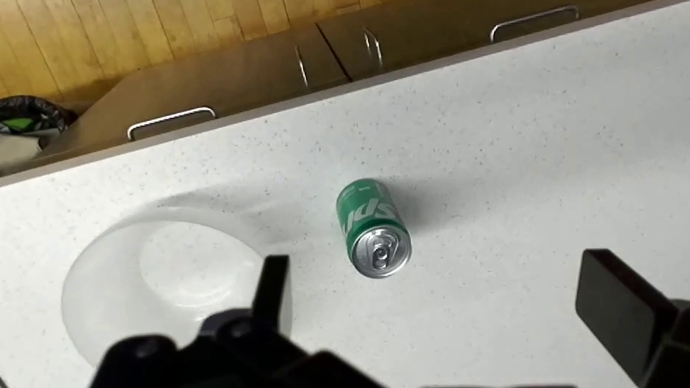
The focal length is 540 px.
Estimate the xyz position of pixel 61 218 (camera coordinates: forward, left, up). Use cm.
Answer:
(51.7, 27.6, -2.4)

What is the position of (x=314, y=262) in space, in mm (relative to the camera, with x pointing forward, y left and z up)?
(587, 34, -75)

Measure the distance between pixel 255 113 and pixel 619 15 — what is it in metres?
0.36

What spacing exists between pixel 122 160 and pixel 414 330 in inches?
14.95

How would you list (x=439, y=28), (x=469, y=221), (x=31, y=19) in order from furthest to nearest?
1. (x=31, y=19)
2. (x=439, y=28)
3. (x=469, y=221)

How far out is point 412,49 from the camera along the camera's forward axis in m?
0.66

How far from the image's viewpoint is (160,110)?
732mm

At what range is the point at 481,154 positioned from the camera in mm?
560

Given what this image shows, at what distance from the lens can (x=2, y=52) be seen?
4.077ft

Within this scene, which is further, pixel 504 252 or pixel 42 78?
pixel 42 78

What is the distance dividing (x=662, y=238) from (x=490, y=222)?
0.21m

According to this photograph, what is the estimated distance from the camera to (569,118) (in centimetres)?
55.6

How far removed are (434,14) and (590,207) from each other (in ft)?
1.37

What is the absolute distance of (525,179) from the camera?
57.9cm

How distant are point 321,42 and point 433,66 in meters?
0.43

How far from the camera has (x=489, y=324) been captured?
657mm

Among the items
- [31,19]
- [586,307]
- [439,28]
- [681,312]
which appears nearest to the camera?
[681,312]

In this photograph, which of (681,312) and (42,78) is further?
(42,78)

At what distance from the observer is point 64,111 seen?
85.6cm

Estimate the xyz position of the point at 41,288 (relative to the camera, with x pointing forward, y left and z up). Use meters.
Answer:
(0.543, 0.312, -0.097)

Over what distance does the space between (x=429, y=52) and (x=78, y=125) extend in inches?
21.08

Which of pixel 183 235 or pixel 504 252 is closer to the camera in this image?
pixel 183 235

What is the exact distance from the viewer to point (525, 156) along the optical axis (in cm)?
56.8
